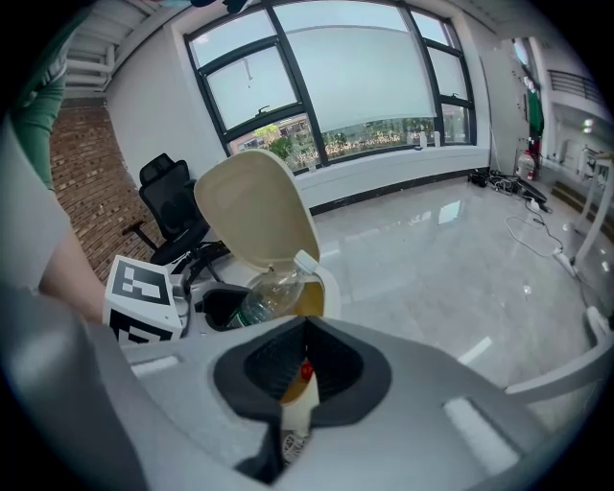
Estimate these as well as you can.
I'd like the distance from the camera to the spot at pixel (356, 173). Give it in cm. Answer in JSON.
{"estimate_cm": 119.3}
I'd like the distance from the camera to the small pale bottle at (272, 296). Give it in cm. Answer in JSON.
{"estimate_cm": 17.3}
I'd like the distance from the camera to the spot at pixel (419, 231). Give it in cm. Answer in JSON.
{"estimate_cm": 81.1}
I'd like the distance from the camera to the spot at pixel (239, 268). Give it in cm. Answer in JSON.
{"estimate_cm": 109.9}
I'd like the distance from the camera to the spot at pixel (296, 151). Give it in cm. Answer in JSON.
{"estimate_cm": 131.6}
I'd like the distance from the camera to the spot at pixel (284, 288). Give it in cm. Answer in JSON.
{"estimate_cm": 17.4}
